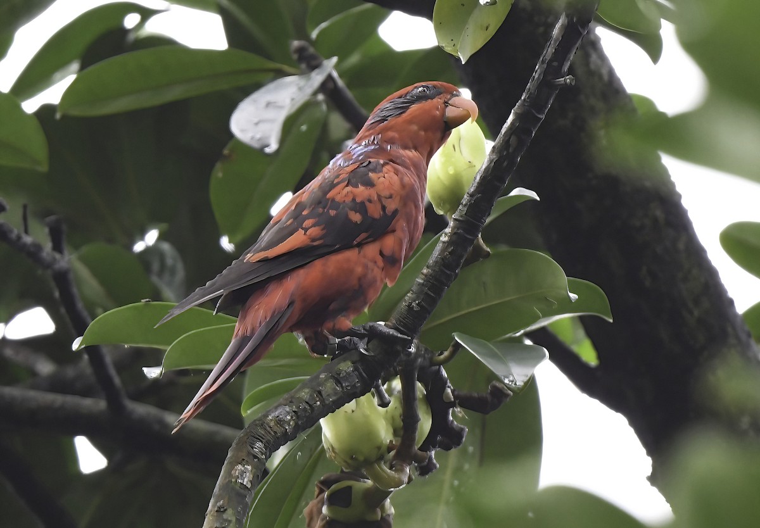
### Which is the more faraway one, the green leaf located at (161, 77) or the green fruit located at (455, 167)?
The green leaf.

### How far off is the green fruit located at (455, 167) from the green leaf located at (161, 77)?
28.2 centimetres.

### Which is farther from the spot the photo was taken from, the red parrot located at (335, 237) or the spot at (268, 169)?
The spot at (268, 169).

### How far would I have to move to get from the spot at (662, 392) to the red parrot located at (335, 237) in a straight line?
22.3 centimetres.

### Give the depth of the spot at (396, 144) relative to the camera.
74.8 centimetres.

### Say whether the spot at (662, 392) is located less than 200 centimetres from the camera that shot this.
Yes.

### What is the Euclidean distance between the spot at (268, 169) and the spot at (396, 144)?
12.4 centimetres.

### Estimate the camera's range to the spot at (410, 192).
69.0 centimetres.

